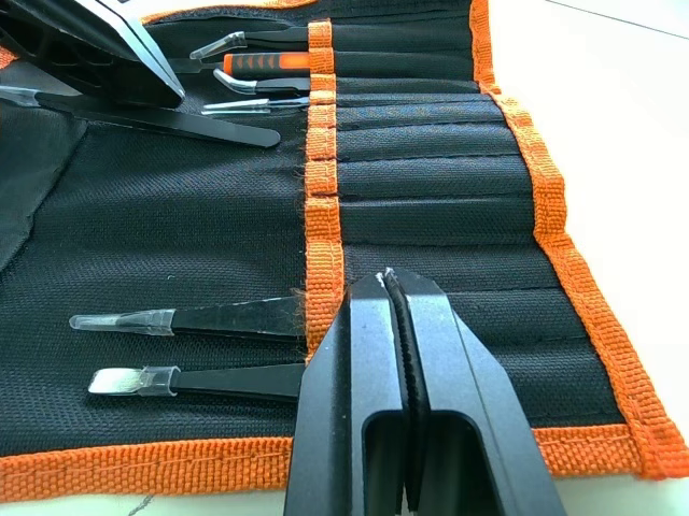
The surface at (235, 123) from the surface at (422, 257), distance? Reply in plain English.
distance from the surface at (235, 123) to the surface at (422, 257) is roughly 3 inches
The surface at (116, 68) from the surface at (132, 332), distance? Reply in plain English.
distance from the surface at (116, 68) to the surface at (132, 332) is roughly 3 inches
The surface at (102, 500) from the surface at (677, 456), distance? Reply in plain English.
distance from the surface at (102, 500) to the surface at (677, 456) is roughly 5 inches
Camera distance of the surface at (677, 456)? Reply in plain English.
From where the picture was taken, the surface at (677, 456) is about 3 inches away.
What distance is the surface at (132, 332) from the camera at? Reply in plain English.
Seen from the camera, the surface at (132, 332) lies at a depth of 4 inches.
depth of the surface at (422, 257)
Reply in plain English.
The range from the camera to the surface at (422, 257) is 5 inches.
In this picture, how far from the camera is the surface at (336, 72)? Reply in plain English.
The photo places the surface at (336, 72) at a depth of 6 inches.
